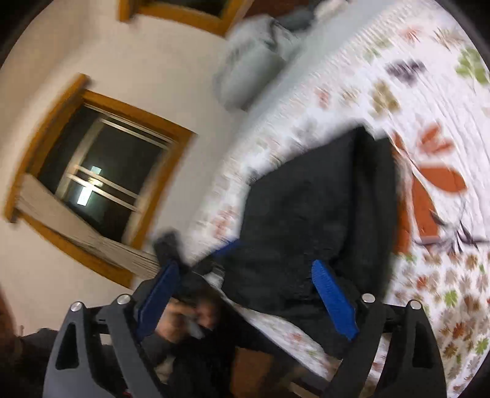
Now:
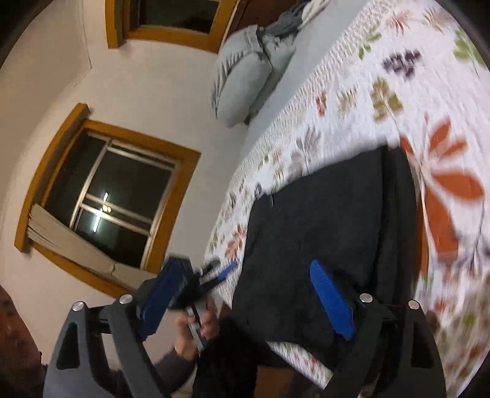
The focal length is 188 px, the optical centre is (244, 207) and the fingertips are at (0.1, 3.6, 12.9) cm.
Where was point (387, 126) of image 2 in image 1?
[384, 124]
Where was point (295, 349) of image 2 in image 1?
[281, 329]
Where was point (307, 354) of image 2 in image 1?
[293, 332]
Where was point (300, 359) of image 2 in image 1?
[287, 340]
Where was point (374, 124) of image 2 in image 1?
[371, 121]
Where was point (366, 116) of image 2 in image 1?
[365, 113]
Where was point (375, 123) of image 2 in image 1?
[372, 120]
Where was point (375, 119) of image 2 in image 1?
[373, 117]
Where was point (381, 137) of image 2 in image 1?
[376, 133]
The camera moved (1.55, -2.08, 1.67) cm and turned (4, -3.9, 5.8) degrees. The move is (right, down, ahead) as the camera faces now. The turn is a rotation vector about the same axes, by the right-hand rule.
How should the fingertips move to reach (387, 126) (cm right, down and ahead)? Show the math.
Same point in image 1: (384, 124)
Lens distortion: too large to triangulate
Depth ≈ 16.7 cm
Right of the camera ≈ 17.9 cm
Down from the camera ≈ -10.2 cm
Offset = (right, down, depth) - fingertips = (17.9, -10.2, 16.7) - (0.1, 3.6, 12.9) = (17.8, -13.8, 3.8) cm
Would the fingertips close on that exact spot? no
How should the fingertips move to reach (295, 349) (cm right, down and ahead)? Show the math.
Same point in image 1: (281, 329)
Lens distortion: too large to triangulate
Depth ≈ 20.6 cm
Right of the camera ≈ 7.2 cm
Down from the camera ≈ 20.5 cm
Offset = (right, down, depth) - fingertips = (7.2, 20.5, 20.6) - (0.1, 3.6, 12.9) = (7.1, 16.9, 7.7) cm
Would the fingertips close on that exact spot? no
